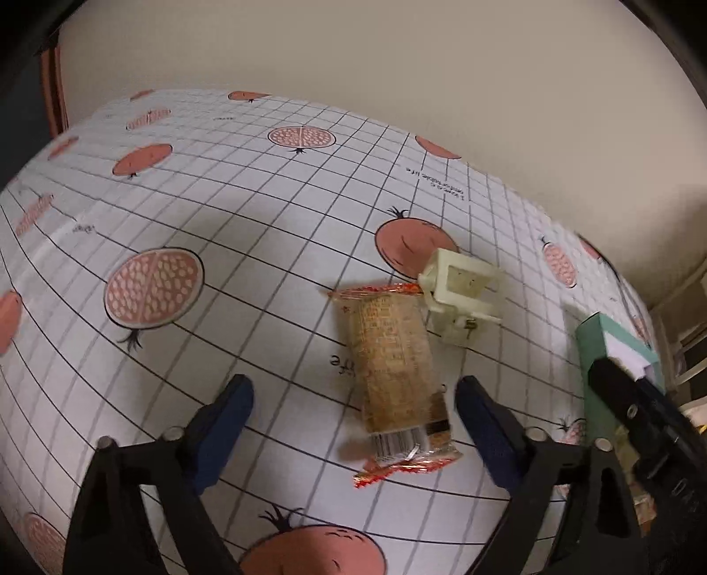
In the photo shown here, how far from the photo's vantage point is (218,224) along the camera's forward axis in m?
0.164

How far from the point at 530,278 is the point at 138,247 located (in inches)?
12.57

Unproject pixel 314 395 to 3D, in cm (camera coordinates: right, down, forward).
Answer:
(-1.8, 4.3, 12.5)

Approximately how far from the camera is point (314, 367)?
132mm

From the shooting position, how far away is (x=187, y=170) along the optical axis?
188mm

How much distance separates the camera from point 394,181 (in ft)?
0.763

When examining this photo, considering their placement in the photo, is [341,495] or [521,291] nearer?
[341,495]

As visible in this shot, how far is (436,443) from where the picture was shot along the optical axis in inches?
3.83

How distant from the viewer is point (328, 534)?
0.295 feet

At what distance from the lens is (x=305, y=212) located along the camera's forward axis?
0.186 metres

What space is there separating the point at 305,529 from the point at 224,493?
1.55 inches

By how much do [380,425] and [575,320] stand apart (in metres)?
0.239

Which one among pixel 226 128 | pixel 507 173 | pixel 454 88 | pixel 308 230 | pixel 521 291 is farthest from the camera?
pixel 507 173

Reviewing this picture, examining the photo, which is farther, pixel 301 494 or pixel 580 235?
pixel 580 235

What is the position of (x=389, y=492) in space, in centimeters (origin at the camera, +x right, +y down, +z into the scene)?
(1.7, 9.0, 10.6)

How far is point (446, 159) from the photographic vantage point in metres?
0.291

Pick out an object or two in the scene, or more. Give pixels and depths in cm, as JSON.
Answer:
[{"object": "cream plastic clip-like block", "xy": [462, 293], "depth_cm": 15.4}]
